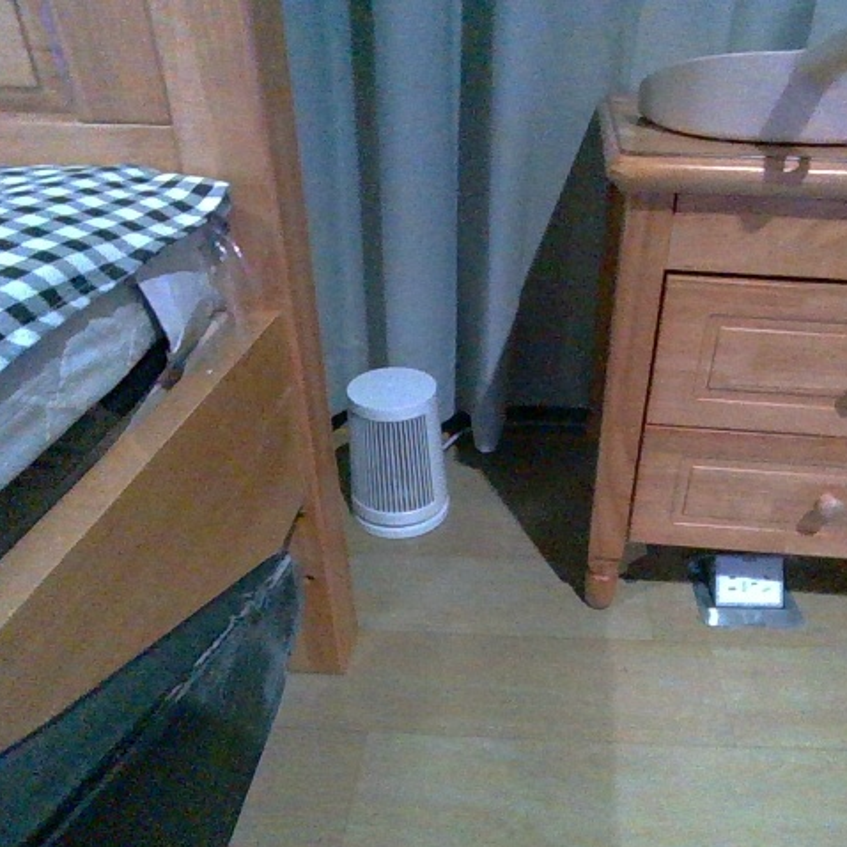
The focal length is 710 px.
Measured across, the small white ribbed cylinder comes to 5 inches.
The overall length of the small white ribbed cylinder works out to 9 inches.
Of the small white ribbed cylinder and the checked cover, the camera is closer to the checked cover.
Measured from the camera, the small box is 33 inches away.
